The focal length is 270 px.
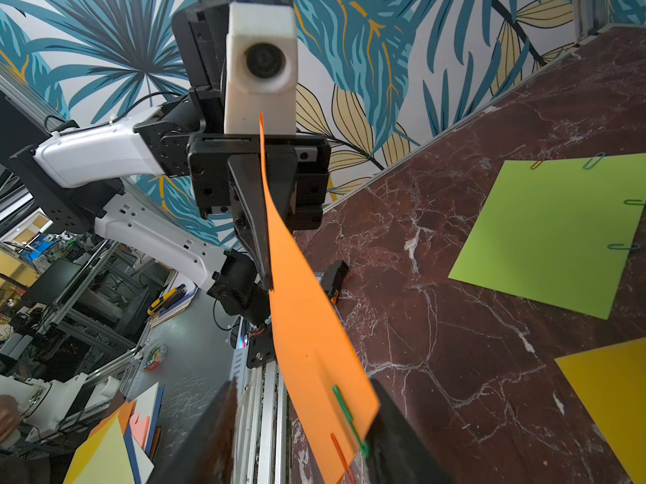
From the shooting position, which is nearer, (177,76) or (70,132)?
(70,132)

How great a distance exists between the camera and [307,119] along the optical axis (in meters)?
0.63

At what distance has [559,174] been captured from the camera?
399 mm

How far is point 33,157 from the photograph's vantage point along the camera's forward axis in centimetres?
30.1

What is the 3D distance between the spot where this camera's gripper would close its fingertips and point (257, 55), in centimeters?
14.6

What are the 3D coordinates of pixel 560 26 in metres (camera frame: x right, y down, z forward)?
(0.469, -0.400, 0.584)

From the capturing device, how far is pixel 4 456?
26.19 inches

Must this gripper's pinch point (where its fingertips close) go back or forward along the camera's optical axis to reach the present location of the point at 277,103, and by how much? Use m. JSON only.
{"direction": "forward", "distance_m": 0.069}

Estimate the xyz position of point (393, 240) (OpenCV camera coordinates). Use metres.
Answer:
(0.121, -0.003, 0.495)

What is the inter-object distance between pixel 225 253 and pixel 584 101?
61.1 cm

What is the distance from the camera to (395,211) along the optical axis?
1.764ft

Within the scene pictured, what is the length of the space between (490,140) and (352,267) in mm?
321

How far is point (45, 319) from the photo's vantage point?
1730 mm

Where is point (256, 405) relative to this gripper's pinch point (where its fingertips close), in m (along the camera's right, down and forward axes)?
(-0.099, 0.196, 0.337)

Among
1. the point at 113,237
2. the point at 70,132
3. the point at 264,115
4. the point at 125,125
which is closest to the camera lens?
the point at 264,115

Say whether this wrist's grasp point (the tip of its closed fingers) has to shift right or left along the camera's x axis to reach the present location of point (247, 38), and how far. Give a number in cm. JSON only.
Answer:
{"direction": "left", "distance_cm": 2.7}

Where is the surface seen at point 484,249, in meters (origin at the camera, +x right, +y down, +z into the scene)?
(0.216, 0.010, 0.391)

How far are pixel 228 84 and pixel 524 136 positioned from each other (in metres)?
0.51

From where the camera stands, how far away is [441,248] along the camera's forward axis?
0.43 meters

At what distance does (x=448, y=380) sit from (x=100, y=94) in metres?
0.81

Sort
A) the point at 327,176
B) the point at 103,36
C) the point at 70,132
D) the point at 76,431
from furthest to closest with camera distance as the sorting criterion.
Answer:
the point at 76,431 → the point at 103,36 → the point at 70,132 → the point at 327,176

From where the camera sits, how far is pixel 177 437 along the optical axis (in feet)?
1.57

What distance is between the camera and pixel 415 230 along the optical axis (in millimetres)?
481

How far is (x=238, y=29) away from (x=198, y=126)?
0.533 ft

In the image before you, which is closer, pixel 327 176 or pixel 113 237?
pixel 327 176

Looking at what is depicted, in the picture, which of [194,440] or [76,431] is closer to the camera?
[194,440]

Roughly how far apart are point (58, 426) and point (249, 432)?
2.404ft
